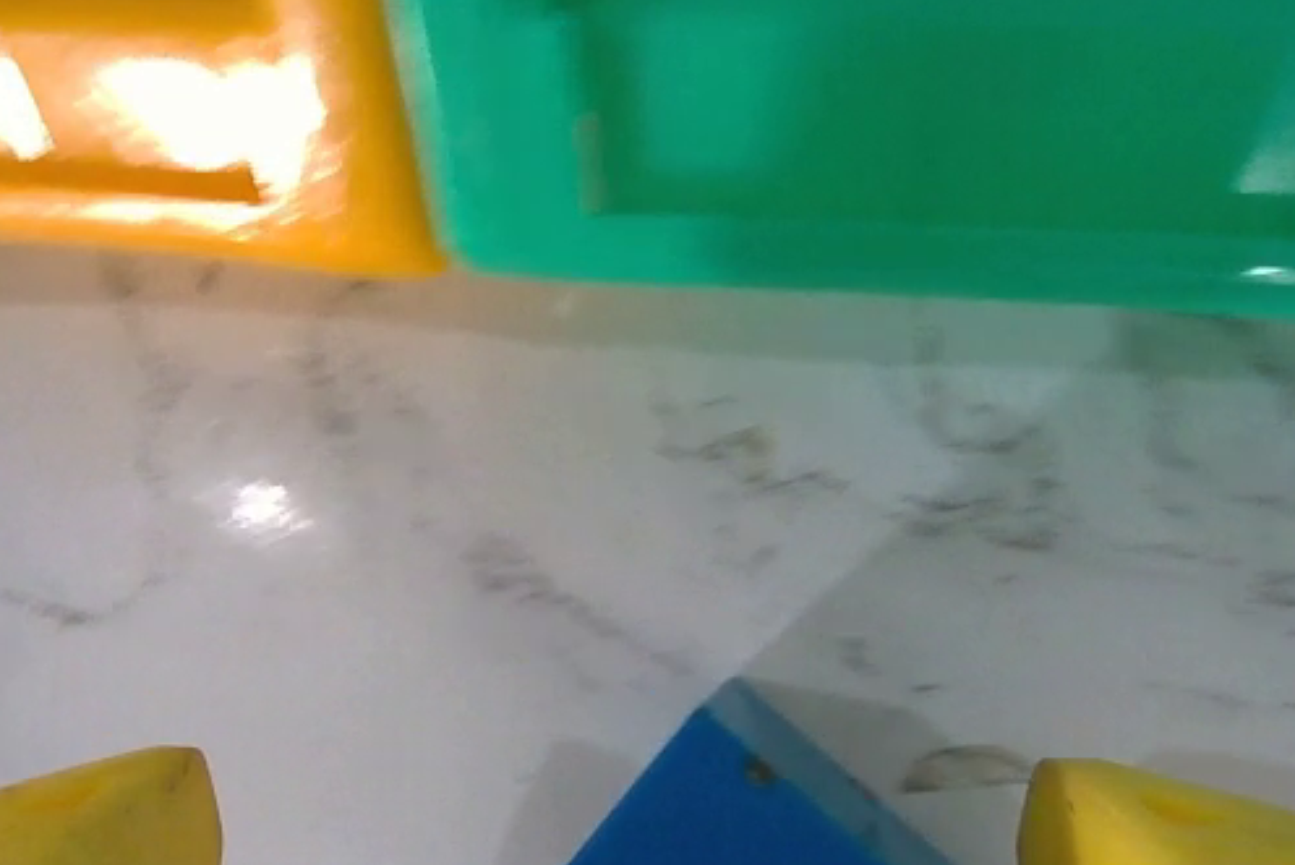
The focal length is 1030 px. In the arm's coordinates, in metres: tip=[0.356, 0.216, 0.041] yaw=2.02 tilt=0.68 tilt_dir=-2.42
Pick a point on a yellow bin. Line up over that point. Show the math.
Yellow bin: at (204, 103)
Going straight down, the gripper lands at: (619, 808)
Offset right in the image ≈ -0.038 m
Offset up in the image ≈ 0.065 m
Image right, in the arm's axes = (cos(yaw), sin(yaw)) = (cos(2.02), sin(2.02)) = (-0.434, 0.901)
Image up, in the arm's axes = (-sin(yaw), cos(yaw)) = (-0.901, -0.434)
Move = offset right × image right + offset up × image up = -0.038 × (-0.434, 0.901) + 0.065 × (-0.901, -0.434) = (-0.042, -0.062) m
Target = tip + move = (0.356, 0.216) + (-0.042, -0.062) = (0.314, 0.154) m
Distance to move = √((-0.042)² + (-0.062)²) = 0.075 m
Lined up before the move (within 0.02 m)? 0.075 ≥ 0.02, so no
